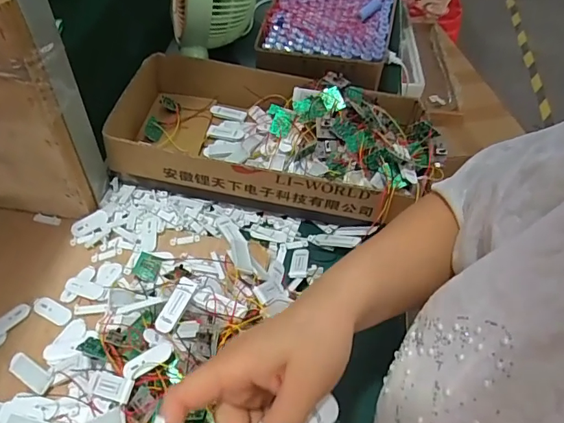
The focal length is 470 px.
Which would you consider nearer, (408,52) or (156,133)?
(156,133)

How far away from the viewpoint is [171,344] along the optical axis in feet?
1.460

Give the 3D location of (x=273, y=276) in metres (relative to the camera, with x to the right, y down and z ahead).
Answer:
(-0.011, 0.076, 0.555)

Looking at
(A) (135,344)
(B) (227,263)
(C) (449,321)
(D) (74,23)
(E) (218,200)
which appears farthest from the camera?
(D) (74,23)

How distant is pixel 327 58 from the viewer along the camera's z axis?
2.330ft

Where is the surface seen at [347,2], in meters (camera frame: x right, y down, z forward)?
(0.111, -0.357, 0.792)

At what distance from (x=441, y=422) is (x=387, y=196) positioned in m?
0.302

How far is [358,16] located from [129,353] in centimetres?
60.6

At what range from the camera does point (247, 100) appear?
0.714 meters

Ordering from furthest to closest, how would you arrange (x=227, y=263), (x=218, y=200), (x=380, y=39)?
1. (x=380, y=39)
2. (x=218, y=200)
3. (x=227, y=263)

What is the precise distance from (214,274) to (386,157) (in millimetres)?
246

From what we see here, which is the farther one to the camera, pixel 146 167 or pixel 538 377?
pixel 146 167

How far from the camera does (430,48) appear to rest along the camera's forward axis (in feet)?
3.593

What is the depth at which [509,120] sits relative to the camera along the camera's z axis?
100.6 cm

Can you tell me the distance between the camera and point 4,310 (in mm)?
524

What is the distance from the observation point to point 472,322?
0.296 meters

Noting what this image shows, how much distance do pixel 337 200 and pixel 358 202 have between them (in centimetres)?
2.6

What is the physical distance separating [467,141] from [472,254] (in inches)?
29.58

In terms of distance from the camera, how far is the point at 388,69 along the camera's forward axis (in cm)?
82.8

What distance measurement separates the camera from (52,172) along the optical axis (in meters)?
0.515

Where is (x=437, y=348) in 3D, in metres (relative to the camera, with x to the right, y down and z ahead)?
(0.103, 0.090, 0.317)

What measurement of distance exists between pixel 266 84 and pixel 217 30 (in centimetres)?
13.0

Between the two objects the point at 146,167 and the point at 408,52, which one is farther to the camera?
the point at 408,52
